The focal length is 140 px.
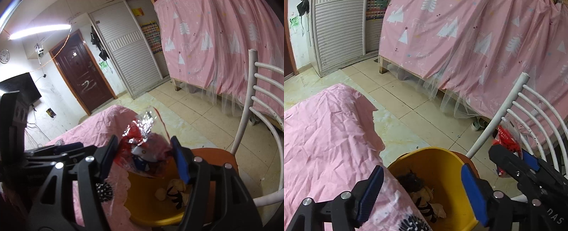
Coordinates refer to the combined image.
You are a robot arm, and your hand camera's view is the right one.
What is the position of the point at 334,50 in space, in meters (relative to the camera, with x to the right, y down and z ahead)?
(-1.212, -0.918, 1.469)

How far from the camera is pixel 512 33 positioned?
791 millimetres

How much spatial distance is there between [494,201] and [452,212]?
1.312 ft

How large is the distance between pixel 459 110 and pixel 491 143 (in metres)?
0.478

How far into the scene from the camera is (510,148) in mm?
134

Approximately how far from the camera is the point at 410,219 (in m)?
0.133

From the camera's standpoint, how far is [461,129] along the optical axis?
51.57 inches

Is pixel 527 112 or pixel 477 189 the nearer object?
pixel 477 189

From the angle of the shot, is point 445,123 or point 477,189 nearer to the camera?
point 477,189

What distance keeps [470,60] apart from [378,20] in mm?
1612

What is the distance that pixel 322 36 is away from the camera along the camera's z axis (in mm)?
1200

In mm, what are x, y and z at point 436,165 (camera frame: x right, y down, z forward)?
(31, 137, 375)

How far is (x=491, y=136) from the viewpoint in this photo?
1.339 metres

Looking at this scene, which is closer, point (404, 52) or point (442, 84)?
point (442, 84)

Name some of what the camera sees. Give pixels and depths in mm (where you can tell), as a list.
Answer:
- crumpled black bag [408,178]
- pink-covered table [305,140]: 161 mm
- pink curtain [489,44]: 958 mm
- yellow bin [457,170]: 342 mm

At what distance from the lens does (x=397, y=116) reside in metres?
1.278

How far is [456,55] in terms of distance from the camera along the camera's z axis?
1091 millimetres

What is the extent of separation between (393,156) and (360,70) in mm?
1353
